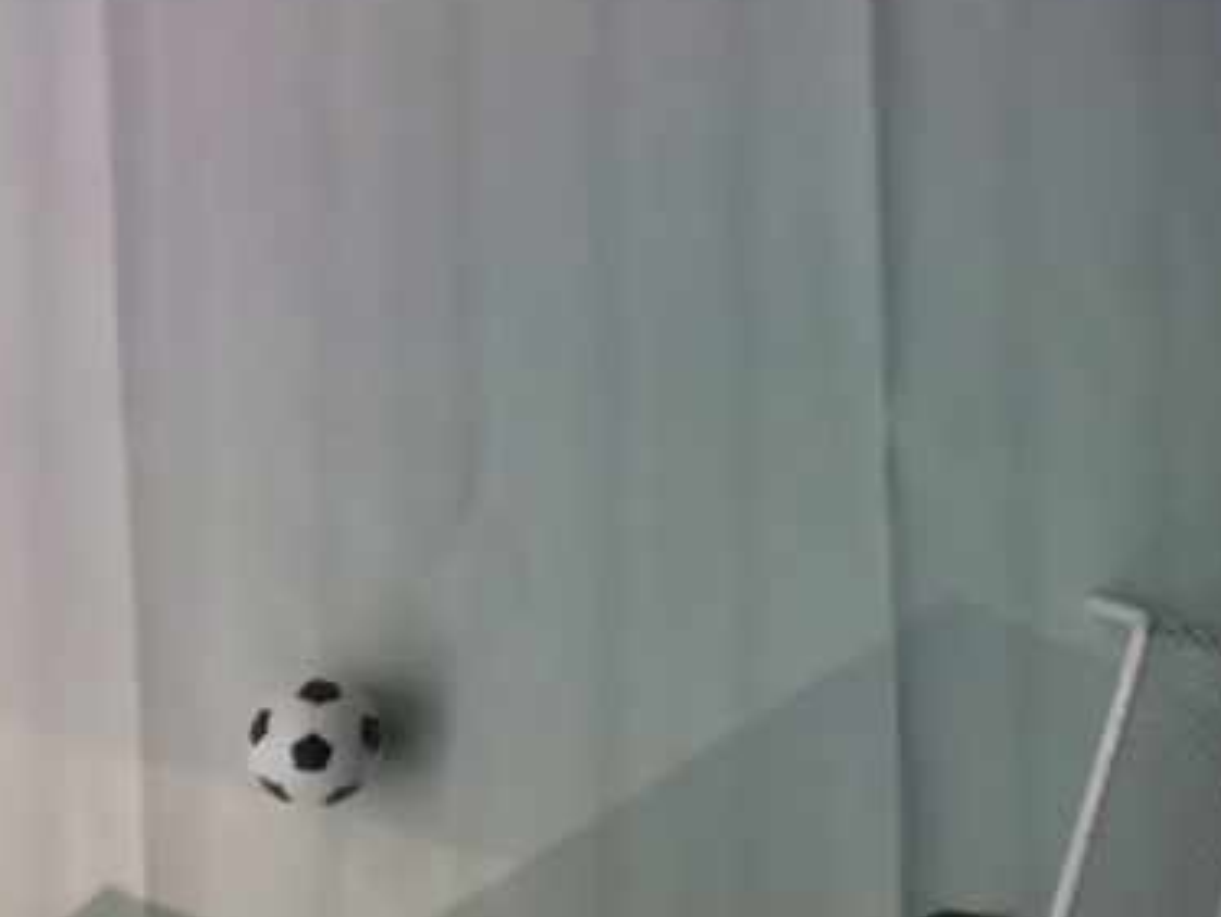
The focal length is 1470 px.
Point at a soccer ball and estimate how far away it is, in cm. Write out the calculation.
Position in the image: (311, 732)
Edge pixels: (289, 700), (348, 798)
Apparent size = √((348 - 289)² + (798 - 700)²) = 114 px
True size ≈ 3.0 cm
Depth = focal length × true size / apparent size = 1470 × 3.0 / 114 = 38.7 cm
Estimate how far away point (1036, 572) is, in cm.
42.6
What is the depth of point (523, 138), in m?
0.424
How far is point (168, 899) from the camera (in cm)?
42.1
